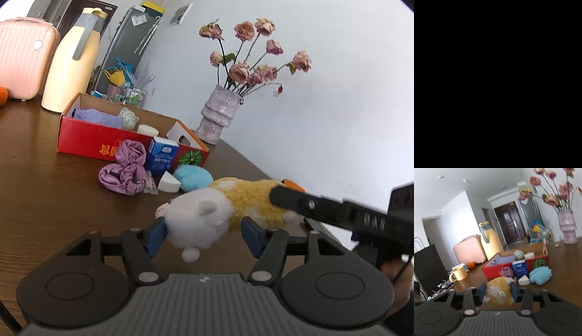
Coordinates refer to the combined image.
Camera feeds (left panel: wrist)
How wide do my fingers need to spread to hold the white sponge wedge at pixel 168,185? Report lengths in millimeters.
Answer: It's about 41 millimeters across.
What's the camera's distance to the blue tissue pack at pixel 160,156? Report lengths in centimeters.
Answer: Roughly 35.8 centimeters from the viewpoint.
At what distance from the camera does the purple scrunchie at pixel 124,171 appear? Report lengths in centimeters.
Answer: Looks like 28.3 centimeters.
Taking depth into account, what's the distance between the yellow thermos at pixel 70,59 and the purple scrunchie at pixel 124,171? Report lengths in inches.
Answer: I'd say 14.6 inches.
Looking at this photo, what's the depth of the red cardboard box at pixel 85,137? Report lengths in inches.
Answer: Roughly 11.5 inches.
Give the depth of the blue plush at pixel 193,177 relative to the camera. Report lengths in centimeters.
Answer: About 38.4 centimeters from the camera.
